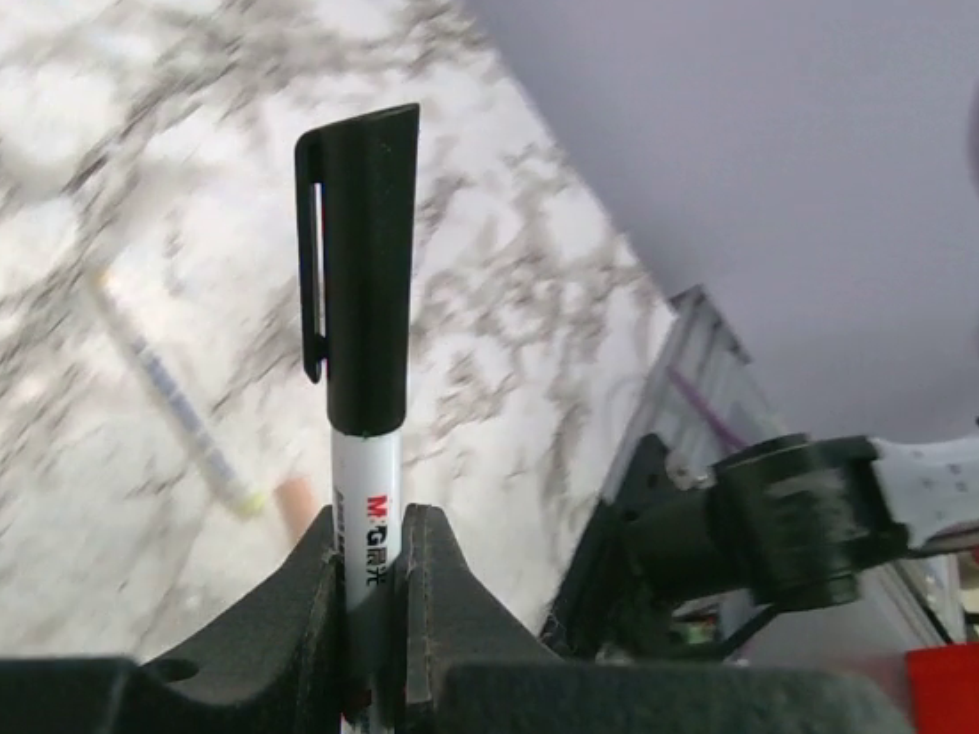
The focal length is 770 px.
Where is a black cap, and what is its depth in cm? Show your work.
Pixel: (356, 155)
Edge pixels: (357, 118), (357, 436)
Size in the image = 436 - 118 = 318 px
True size ~ 3.9 cm
Distance = focal length * true size / size in the image = 770 * 3.9 / 318 = 9.4 cm
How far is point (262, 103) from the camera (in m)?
0.402
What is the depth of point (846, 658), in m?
0.657
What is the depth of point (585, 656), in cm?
41.8
